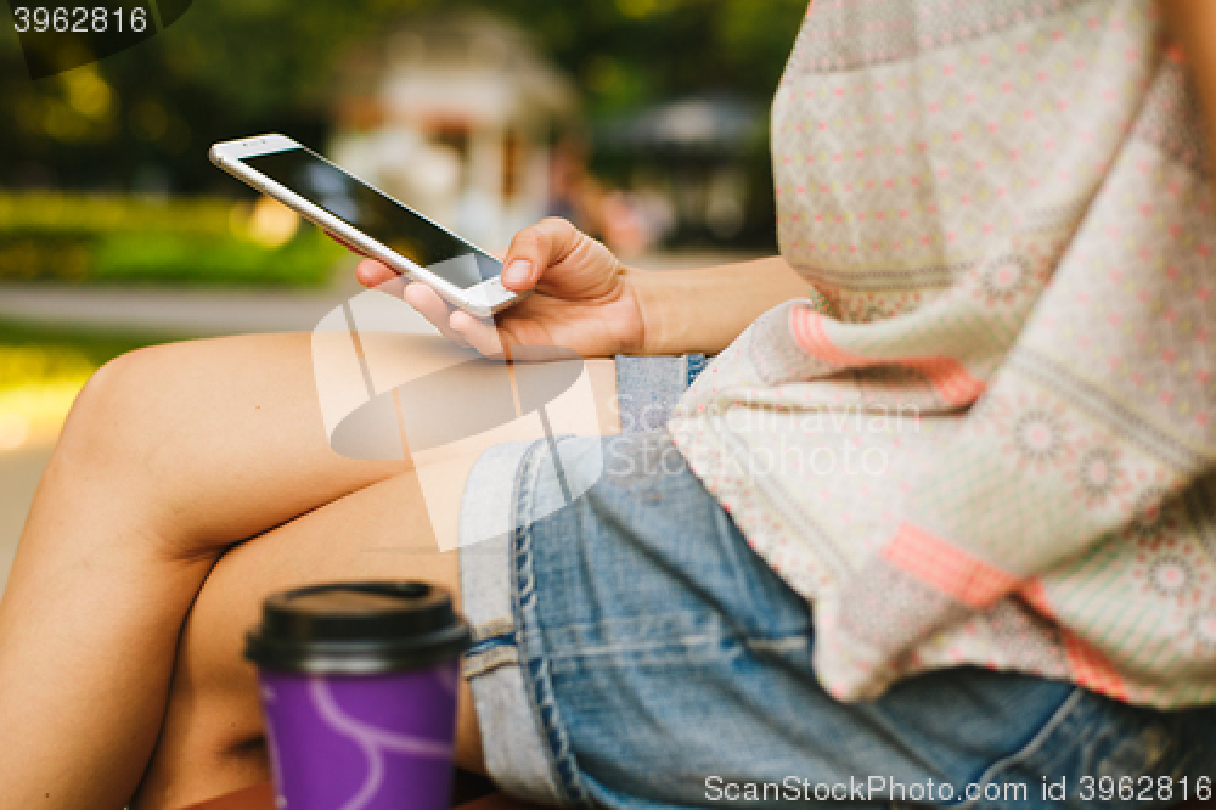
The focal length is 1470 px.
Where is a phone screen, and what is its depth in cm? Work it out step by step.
Pixel: (378, 217)
Edge pixels: (241, 159), (490, 278)
Span in the image = √((490 - 241)² + (278 - 159)²) = 276 px
Real span ≈ 11.5 cm
Distance from the camera = focal length × real span / span in the image = 1470 × 11.5 / 276 = 61.2 cm
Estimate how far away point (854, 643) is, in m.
0.41
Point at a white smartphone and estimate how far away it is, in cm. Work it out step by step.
Pixel: (368, 220)
Edge pixels: (215, 144), (516, 302)
Span in the image = √((516 - 215)² + (302 - 144)²) = 340 px
Real span ≈ 14.1 cm
Distance from the camera = focal length × real span / span in the image = 1470 × 14.1 / 340 = 61.0 cm
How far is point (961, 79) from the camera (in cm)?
42.3
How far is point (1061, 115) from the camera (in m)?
0.42
